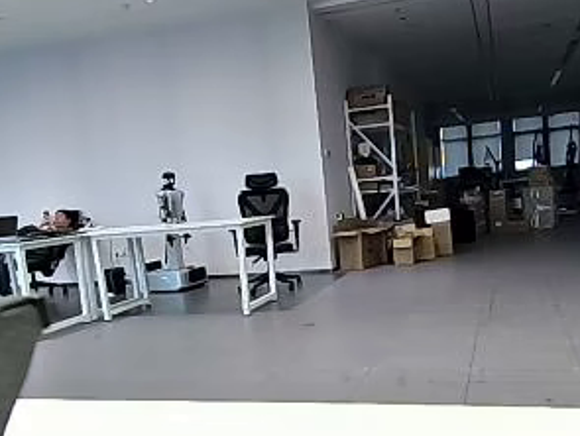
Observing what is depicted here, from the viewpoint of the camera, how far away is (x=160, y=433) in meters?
0.510

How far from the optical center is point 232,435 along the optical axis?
18.93 inches

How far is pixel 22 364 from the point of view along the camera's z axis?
96 mm

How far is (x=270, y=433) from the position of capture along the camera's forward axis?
47.4 cm
